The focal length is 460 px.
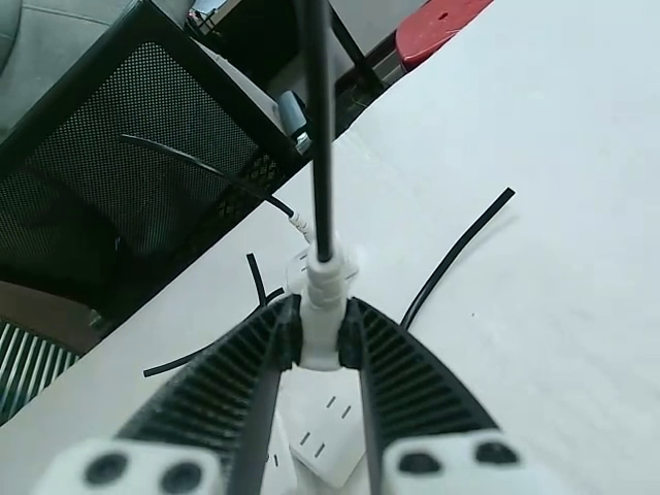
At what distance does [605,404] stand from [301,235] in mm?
254

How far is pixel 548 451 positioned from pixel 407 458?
5.89 inches

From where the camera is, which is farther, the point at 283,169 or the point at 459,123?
the point at 283,169

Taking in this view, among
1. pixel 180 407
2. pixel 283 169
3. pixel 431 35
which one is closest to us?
pixel 180 407

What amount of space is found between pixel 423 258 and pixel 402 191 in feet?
0.23

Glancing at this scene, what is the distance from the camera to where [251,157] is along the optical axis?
0.76m

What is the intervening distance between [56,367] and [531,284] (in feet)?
5.08

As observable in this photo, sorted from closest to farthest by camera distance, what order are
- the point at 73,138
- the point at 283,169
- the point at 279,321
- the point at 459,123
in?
the point at 279,321 → the point at 459,123 → the point at 73,138 → the point at 283,169

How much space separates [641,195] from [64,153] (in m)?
0.59

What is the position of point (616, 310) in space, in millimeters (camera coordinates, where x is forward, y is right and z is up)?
(214, 127, -29)

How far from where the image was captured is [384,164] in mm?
385

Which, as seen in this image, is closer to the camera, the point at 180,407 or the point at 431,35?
the point at 180,407

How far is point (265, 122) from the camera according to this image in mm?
735

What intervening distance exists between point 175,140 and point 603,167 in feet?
1.83

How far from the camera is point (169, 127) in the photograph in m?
0.64

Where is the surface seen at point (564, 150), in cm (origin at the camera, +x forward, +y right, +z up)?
(28.5, 13.8, 6.0)

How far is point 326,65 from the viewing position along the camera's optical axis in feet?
0.29

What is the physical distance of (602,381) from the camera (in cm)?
20.0

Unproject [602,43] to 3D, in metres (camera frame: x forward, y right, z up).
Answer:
(0.321, 0.181, 0.140)

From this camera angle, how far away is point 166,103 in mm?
609

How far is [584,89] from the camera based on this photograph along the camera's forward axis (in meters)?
0.31

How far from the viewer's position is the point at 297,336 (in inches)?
5.15

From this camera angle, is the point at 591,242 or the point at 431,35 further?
the point at 431,35
